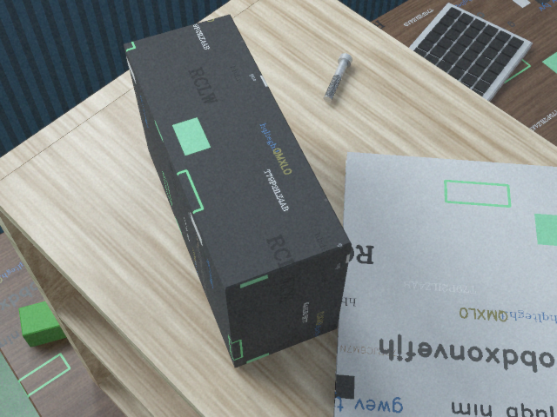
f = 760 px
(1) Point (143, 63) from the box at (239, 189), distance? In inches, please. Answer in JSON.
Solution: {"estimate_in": 3.7}
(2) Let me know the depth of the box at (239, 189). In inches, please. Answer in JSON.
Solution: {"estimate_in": 14.0}
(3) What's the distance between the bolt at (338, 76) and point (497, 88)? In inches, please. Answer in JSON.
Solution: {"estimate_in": 21.1}
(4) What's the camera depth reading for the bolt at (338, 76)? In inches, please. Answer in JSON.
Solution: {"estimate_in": 20.2}
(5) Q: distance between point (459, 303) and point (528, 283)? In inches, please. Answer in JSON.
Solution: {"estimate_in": 1.6}
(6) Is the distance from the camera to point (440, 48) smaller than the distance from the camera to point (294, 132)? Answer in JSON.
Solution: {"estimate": false}
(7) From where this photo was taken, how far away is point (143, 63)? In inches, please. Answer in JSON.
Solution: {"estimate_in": 15.6}
